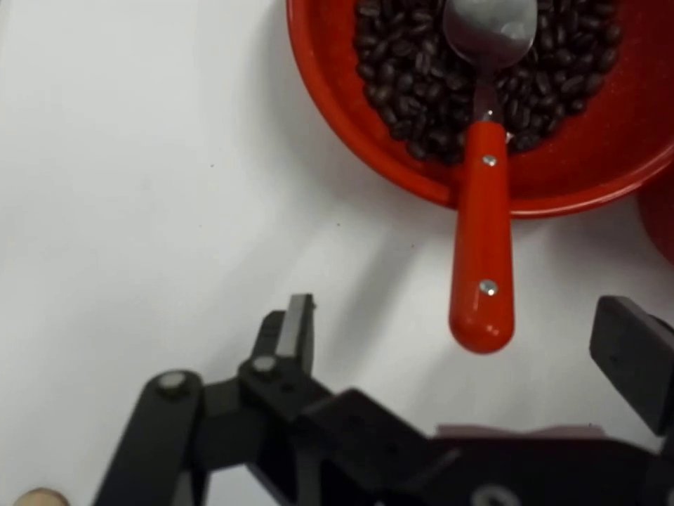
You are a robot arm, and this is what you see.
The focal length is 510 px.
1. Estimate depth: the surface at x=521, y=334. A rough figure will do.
Around 0.22 m
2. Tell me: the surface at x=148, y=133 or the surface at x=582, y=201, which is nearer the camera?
The surface at x=582, y=201
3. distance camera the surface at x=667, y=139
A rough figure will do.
Around 0.17 m
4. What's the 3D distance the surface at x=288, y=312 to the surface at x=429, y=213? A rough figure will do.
Around 0.11 m
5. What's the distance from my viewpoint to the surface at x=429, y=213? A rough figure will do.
Around 0.23 m
